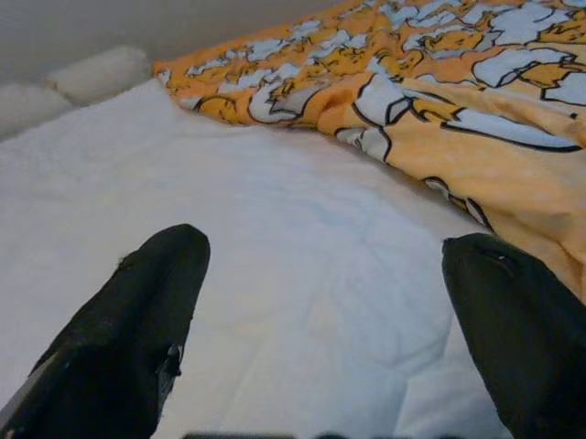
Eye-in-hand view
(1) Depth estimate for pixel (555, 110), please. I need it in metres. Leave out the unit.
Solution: 0.398
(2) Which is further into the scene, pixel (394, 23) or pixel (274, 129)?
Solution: pixel (394, 23)
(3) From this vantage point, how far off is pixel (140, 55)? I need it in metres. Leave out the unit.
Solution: 1.130
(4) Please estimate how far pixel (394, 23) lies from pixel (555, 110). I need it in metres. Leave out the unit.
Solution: 0.671
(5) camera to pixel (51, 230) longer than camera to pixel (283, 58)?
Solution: Nope.
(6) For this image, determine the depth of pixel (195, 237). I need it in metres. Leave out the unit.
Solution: 0.097
